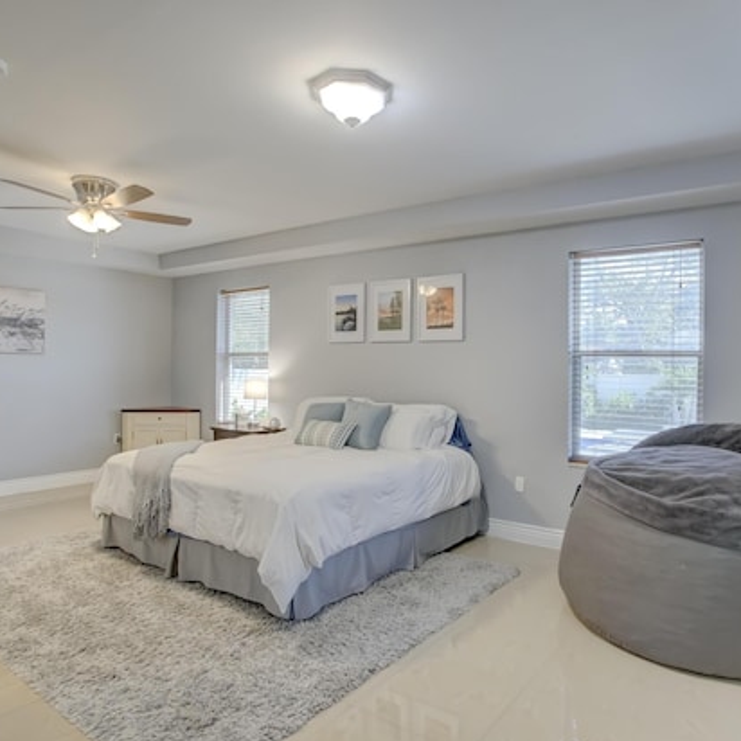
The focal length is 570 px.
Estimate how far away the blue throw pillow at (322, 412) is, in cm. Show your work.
Opposite edges: (306, 410), (343, 411)
Actual size ~ 30.8 cm
Size in the image = sqrt((343 - 306)**2 + (411 - 410)**2) = 37 px
Depth = focal length * actual size / size in the image = 570 * 30.8 / 37 = 474.5 cm
